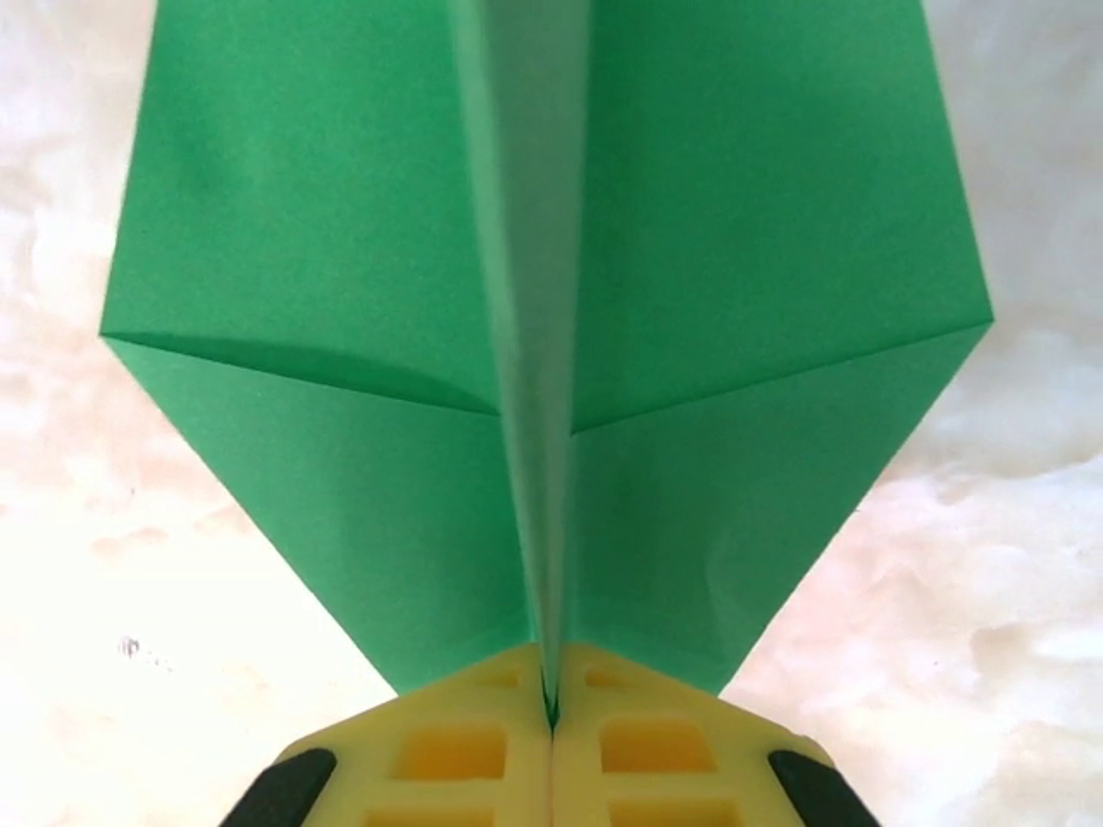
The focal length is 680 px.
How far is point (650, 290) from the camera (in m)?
0.13
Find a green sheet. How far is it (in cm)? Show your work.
Position in the image: (545, 310)
Edge pixels: (118, 351), (967, 351)
Apparent size = 967 - 118 = 849 px
Physical size ≈ 16.2 cm
Depth = focal length × physical size / apparent size = 680 × 16.2 / 849 = 13.0 cm
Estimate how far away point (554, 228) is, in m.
0.13
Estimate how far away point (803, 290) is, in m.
0.13
